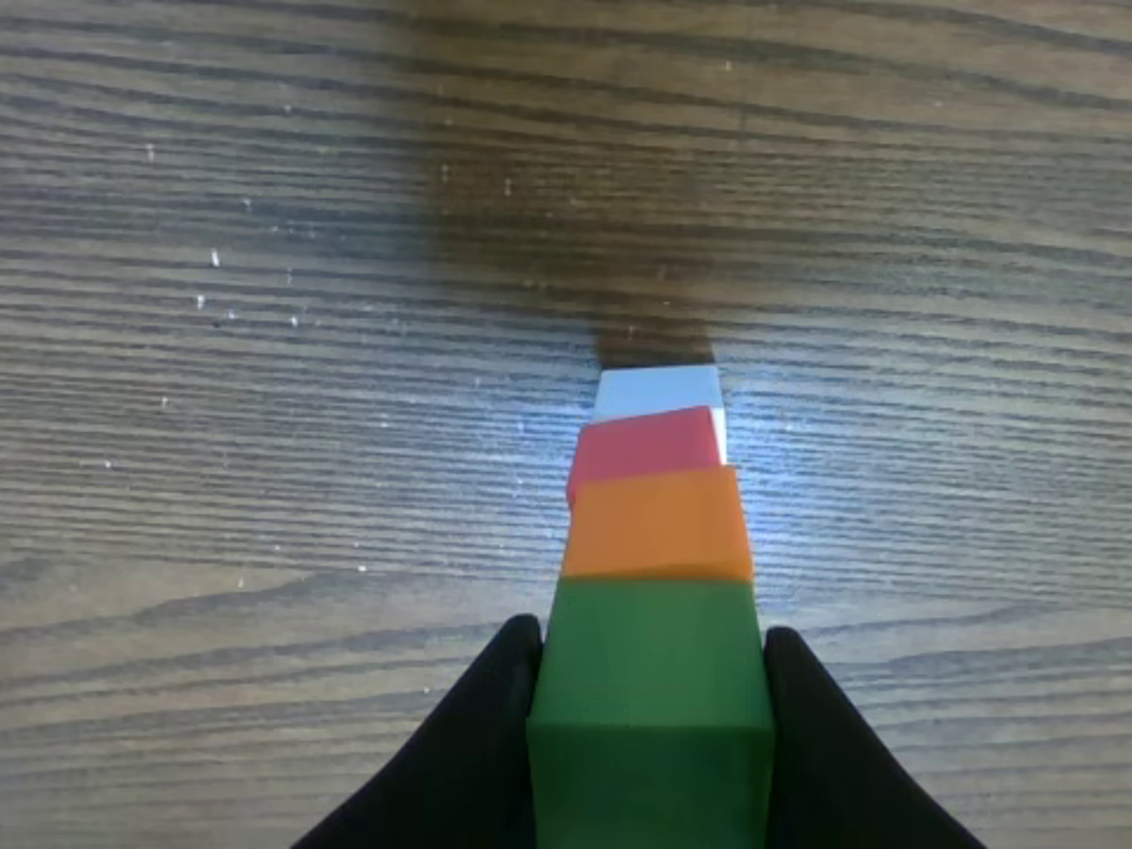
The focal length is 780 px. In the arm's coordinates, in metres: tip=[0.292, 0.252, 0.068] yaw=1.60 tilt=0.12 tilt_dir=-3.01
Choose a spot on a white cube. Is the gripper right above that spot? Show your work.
White cube: pixel (663, 387)
Where the gripper would land: (649, 669)
Gap right in the picture ≈ 0.000 m
Gap up in the picture ≈ 0.015 m
Picture right, in the arm's axes = (cos(yaw), sin(yaw)) = (cos(1.60), sin(1.60)) = (-0.029, 1.000)
Picture up, in the arm's axes = (-sin(yaw), cos(yaw)) = (-1.000, -0.029)
Move = gap right * picture right + gap up * picture up = 0.000 * (-0.029, 1.000) + 0.015 * (-1.000, -0.029) = (-0.015, 0.000) m
Goal = tip + move = (0.292, 0.252) + (-0.015, 0.000) = (0.277, 0.252) m
Length of the move = sqrt((-0.015)^2 + 0.000^2) = 0.015 m
Lined up (within 0.02 m)? 0.015 < 0.02, so yes
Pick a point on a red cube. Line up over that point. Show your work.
Red cube: pixel (649, 444)
Where the gripper would land: (649, 669)
Gap right in the picture ≈ -0.002 m
Gap up in the picture ≈ 0.014 m
Picture right, in the arm's axes = (cos(yaw), sin(yaw)) = (cos(1.60), sin(1.60)) = (-0.029, 1.000)
Picture up, in the arm's axes = (-sin(yaw), cos(yaw)) = (-1.000, -0.029)
Move = gap right * picture right + gap up * picture up = -0.002 * (-0.029, 1.000) + 0.014 * (-1.000, -0.029) = (-0.014, -0.002) m
Goal = tip + move = (0.292, 0.252) + (-0.014, -0.002) = (0.278, 0.250) m
Length of the move = sqrt((-0.014)^2 + (-0.002)^2) = 0.014 m
Already lined up (within 0.02 m)? 0.014 < 0.02, so yes
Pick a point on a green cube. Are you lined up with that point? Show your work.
Green cube: pixel (649, 706)
Where the gripper would land: (649, 669)
Gap right in the picture ≈ 0.000 m
Gap up in the picture ≈ 0.007 m, after correcting for the viewing angle (in raw pixels, the point is below the landing spot)
Picture right, in the arm's axes = (cos(yaw), sin(yaw)) = (cos(1.60), sin(1.60)) = (-0.029, 1.000)
Picture up, in the arm's axes = (-sin(yaw), cos(yaw)) = (-1.000, -0.029)
Move = gap right * picture right + gap up * picture up = 0.000 * (-0.029, 1.000) + 0.007 * (-1.000, -0.029) = (-0.007, 0.000) m
Goal = tip + move = (0.292, 0.252) + (-0.007, 0.000) = (0.285, 0.252) m
Length of the move = sqrt((-0.007)^2 + 0.000^2) = 0.007 m
Lined up (within 0.02 m)? 0.007 < 0.02, so yes
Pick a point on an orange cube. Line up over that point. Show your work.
Orange cube: pixel (652, 524)
Where the gripper would land: (649, 669)
Gap right in the picture ≈ -0.001 m
Gap up in the picture ≈ 0.011 m
Picture right, in the arm's axes = (cos(yaw), sin(yaw)) = (cos(1.60), sin(1.60)) = (-0.029, 1.000)
Picture up, in the arm's axes = (-sin(yaw), cos(yaw)) = (-1.000, -0.029)
Move = gap right * picture right + gap up * picture up = -0.001 * (-0.029, 1.000) + 0.011 * (-1.000, -0.029) = (-0.011, -0.001) m
Goal = tip + move = (0.292, 0.252) + (-0.011, -0.001) = (0.281, 0.251) m
Length of the move = sqrt((-0.011)^2 + (-0.001)^2) = 0.011 m
Already lined up (within 0.02 m)? 0.011 < 0.02, so yes
